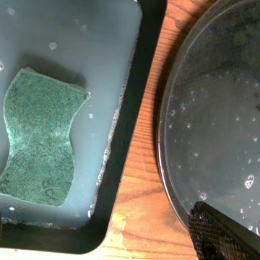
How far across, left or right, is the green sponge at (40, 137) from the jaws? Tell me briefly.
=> It comes to 5.0 cm left.
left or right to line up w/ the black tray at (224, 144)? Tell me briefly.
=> Right, I think.
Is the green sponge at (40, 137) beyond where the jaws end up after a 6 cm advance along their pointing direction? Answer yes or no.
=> Yes
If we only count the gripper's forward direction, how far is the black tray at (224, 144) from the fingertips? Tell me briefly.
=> 18.5 cm ahead.
